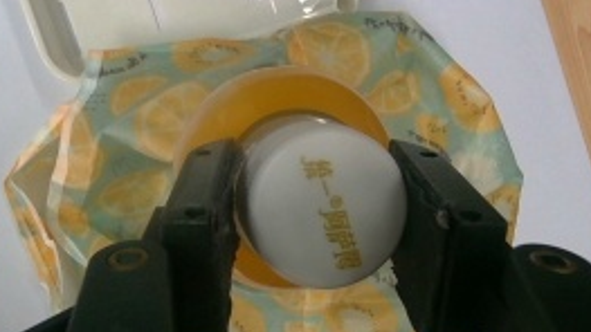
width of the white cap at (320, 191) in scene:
3.1 cm
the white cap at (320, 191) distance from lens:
9.0 cm
